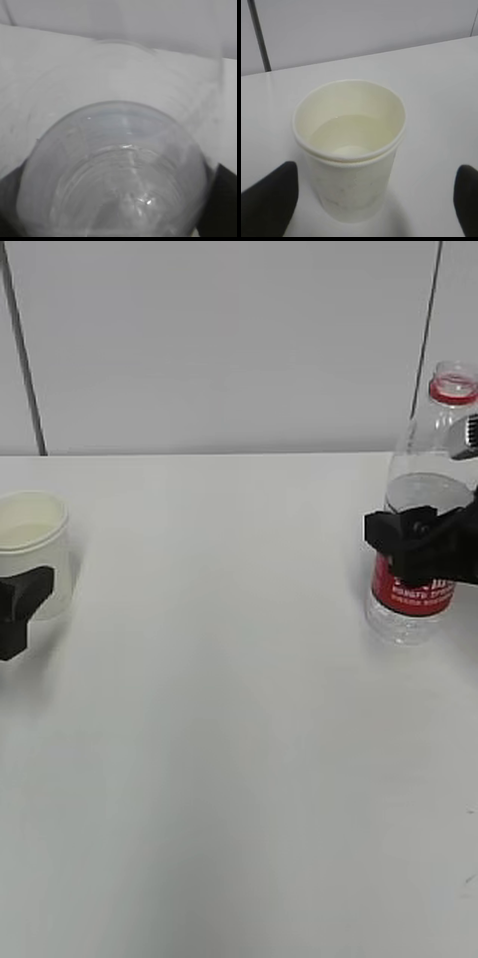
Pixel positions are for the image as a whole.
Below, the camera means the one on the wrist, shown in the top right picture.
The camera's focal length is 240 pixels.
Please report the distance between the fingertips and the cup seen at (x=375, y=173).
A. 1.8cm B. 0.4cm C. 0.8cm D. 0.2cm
A. 1.8cm
